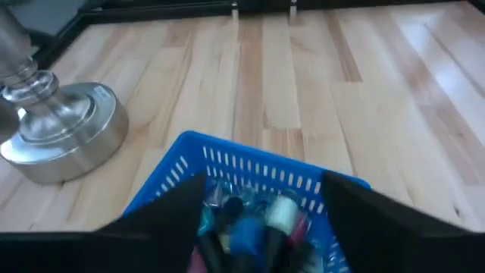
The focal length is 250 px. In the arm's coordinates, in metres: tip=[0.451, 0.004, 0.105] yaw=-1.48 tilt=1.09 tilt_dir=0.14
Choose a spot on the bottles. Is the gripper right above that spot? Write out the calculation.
Bottles: at (254, 223)
Spot straight below the gripper: (270, 245)
Offset right in the image ≈ -0.011 m
Offset up in the image ≈ 0.014 m
Image right, in the arm's axes = (cos(yaw), sin(yaw)) = (cos(-1.48), sin(-1.48)) = (0.091, -0.996)
Image up, in the arm's axes = (-sin(yaw), cos(yaw)) = (0.996, 0.091)
Move = offset right · image right + offset up · image up = -0.011 · (0.091, -0.996) + 0.014 · (0.996, 0.091) = (0.013, 0.012) m
Target = tip + move = (0.451, 0.004) + (0.013, 0.012) = (0.464, 0.016) m
Distance to move = √(0.013² + 0.012²) = 0.018 m
Lined up (within 0.02 m)? 0.018 < 0.02, so yes
